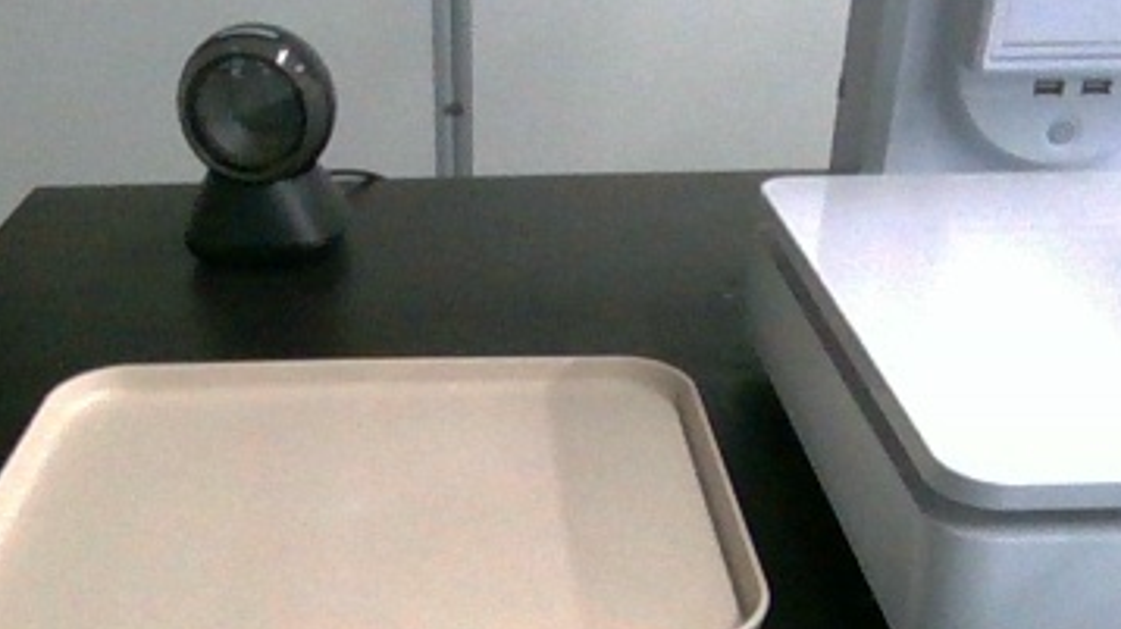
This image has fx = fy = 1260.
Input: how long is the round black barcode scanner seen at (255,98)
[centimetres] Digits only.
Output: 13.4
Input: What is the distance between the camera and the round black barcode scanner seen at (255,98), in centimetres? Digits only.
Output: 72.2
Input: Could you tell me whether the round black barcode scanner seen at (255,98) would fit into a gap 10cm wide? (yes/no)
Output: yes
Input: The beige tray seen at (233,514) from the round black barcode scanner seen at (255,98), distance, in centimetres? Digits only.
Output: 31.2
